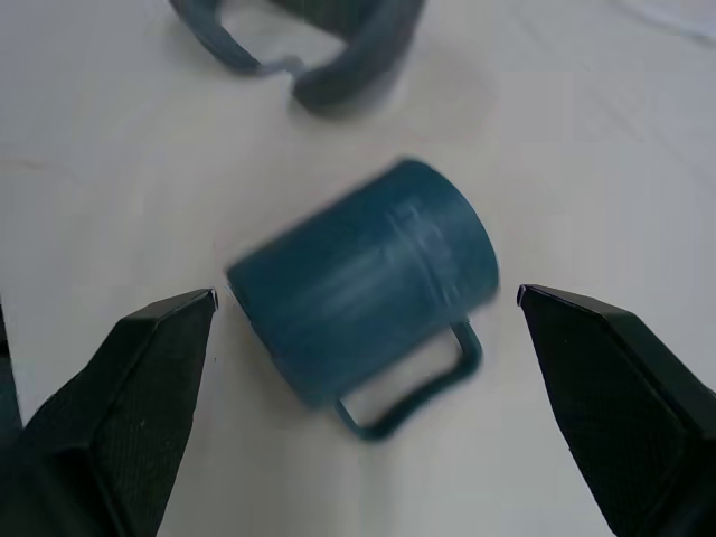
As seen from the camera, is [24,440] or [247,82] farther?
[247,82]

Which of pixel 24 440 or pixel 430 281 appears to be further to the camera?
pixel 430 281

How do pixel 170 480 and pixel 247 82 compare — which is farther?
pixel 247 82

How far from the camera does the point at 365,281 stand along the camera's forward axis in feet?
0.546

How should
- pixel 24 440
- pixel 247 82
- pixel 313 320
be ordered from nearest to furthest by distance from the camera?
pixel 24 440, pixel 313 320, pixel 247 82

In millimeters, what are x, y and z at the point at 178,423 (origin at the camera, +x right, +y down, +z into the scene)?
(-31, 28, 80)

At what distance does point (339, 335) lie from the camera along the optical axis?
0.544 feet

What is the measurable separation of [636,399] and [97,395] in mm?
77

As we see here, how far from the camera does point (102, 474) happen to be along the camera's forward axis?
0.057m

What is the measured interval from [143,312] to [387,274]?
10.3 cm

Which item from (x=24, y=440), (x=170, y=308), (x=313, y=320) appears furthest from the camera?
(x=313, y=320)

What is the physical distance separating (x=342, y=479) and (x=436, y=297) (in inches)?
3.54

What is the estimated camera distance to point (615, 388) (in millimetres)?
68

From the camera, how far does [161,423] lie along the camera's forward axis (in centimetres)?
7.3

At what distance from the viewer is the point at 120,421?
6.1 centimetres

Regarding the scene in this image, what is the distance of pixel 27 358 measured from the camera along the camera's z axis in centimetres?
21.8

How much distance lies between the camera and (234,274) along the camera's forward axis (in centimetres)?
17.2

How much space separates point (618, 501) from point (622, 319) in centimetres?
2.9

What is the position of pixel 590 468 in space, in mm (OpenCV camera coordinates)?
(41, 34, 75)

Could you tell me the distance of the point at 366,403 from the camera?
8.02 inches

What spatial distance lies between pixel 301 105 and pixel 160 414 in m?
0.246

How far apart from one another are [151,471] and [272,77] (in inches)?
10.86

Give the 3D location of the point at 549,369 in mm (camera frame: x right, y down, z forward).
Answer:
(40, 21, 89)
